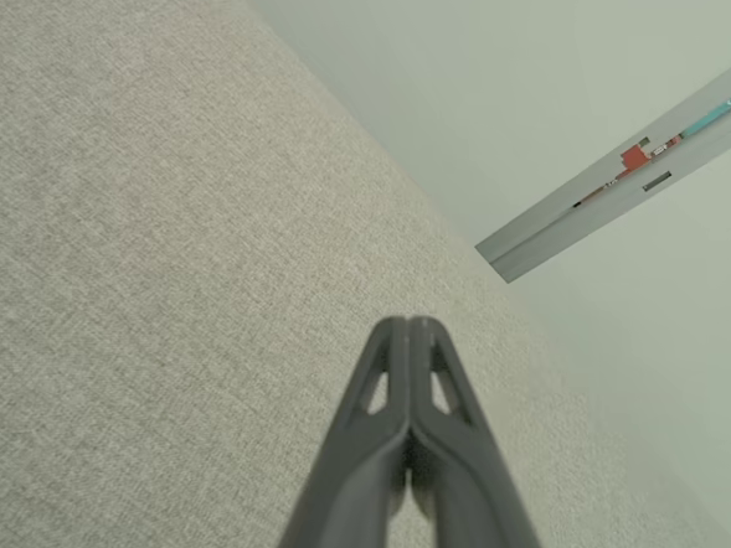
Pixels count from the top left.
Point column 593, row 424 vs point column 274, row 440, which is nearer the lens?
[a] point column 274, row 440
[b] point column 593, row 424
a
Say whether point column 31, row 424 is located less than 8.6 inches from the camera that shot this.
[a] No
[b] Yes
b
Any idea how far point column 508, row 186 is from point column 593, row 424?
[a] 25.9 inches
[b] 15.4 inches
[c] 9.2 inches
b
